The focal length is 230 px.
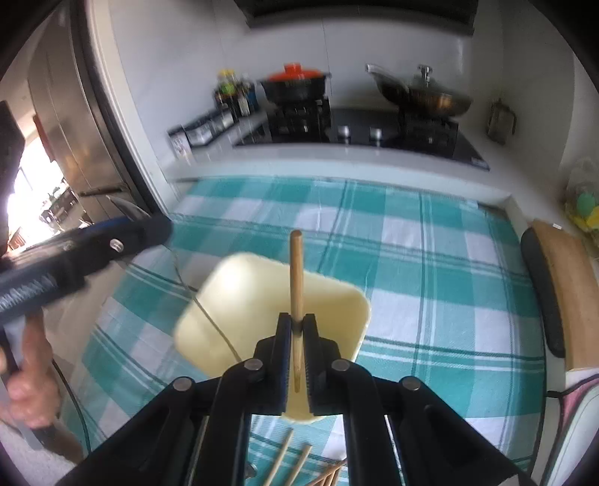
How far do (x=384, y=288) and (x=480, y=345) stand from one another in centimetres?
18.3

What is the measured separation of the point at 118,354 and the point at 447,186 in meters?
0.769

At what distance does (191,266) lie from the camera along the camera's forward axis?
41.8 centimetres

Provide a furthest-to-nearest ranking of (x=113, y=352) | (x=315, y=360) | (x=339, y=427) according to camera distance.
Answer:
(x=113, y=352) > (x=339, y=427) > (x=315, y=360)

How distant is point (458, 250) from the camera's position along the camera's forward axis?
350 millimetres

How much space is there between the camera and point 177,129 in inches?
23.36

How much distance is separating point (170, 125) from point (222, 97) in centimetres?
29.3

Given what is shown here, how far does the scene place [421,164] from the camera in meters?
0.449

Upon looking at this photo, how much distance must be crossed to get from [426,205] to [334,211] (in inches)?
8.21

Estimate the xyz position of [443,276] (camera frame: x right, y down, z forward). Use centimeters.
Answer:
(24.5, 3.1, 32.4)

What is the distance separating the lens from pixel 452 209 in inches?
16.26

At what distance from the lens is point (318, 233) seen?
0.422 meters

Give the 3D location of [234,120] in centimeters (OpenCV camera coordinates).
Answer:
(-25.6, -57.5, 81.6)

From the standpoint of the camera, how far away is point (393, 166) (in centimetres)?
45.2

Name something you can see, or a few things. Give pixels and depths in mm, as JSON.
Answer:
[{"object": "chopstick", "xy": [297, 277], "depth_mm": 102}]

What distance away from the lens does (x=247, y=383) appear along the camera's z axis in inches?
2.72

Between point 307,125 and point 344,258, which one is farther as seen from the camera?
point 307,125

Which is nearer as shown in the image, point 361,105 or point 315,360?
point 315,360
